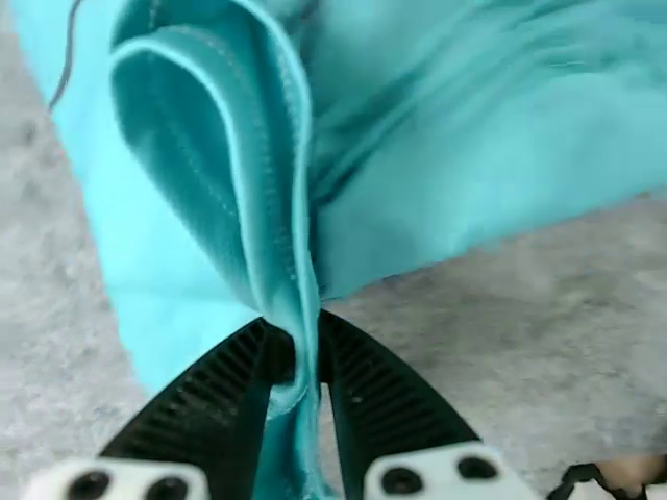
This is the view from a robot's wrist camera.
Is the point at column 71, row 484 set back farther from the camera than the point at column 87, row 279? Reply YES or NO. NO
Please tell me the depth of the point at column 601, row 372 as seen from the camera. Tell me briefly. Close to 217 mm.
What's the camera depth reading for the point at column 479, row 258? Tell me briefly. Approximately 195 mm.
